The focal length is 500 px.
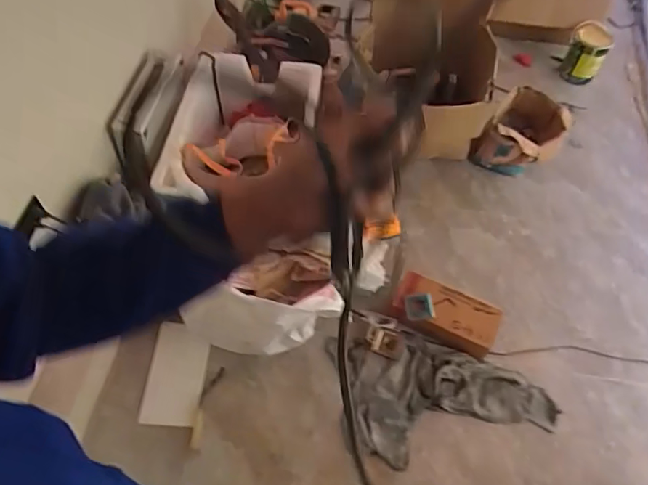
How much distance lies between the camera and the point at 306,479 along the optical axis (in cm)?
145.0

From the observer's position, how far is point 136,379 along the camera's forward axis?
1537mm

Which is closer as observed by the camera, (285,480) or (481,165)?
(285,480)

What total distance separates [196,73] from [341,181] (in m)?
1.923

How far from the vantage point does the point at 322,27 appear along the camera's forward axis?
249.6 centimetres

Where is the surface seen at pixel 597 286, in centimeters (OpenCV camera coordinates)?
(102.2, 16.4, 187.4)

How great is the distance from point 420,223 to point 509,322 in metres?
0.533

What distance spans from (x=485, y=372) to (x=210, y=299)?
95.6cm

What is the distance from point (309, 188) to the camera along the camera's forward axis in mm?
377

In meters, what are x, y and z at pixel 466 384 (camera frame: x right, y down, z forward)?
(0.460, 0.460, 1.626)

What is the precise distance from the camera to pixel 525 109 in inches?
86.82

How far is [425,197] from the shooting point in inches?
80.45

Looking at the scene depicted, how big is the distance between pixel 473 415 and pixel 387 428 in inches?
11.31

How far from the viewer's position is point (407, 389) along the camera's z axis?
5.345ft

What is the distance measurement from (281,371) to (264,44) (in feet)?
5.708

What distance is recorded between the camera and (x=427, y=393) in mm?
1624

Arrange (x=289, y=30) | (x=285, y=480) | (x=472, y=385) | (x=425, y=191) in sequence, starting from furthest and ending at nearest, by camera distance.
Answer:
(x=289, y=30) > (x=425, y=191) > (x=472, y=385) > (x=285, y=480)

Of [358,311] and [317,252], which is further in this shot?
[358,311]

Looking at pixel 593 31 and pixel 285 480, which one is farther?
pixel 593 31

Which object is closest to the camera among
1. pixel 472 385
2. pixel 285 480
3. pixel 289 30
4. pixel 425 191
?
pixel 285 480

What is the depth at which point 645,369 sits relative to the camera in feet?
5.557

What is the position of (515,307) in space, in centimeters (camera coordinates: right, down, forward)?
(67.8, 23.0, 177.7)

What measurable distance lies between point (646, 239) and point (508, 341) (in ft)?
2.433
